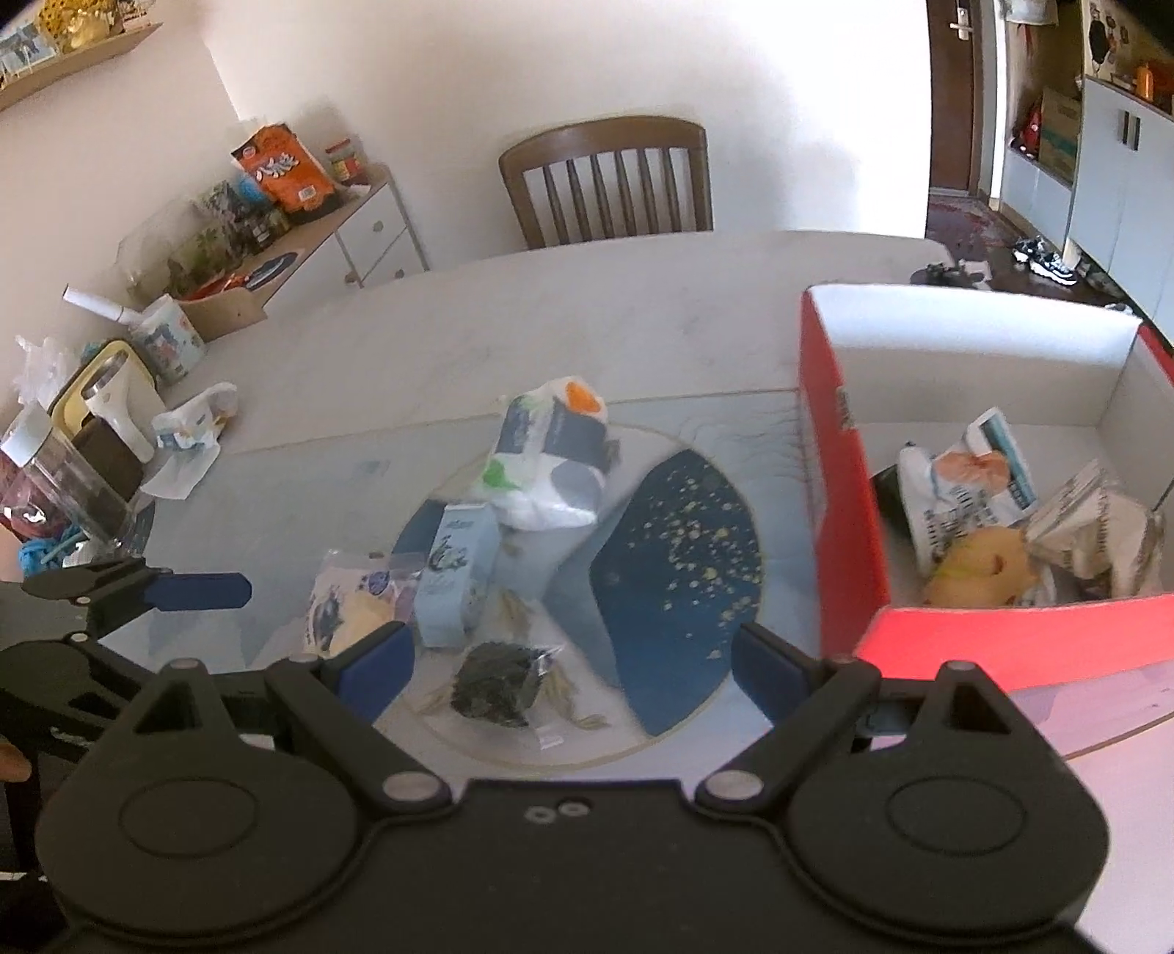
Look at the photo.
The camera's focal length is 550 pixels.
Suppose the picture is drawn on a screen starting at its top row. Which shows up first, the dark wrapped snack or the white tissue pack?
the white tissue pack
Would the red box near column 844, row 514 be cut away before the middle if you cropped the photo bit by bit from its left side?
no
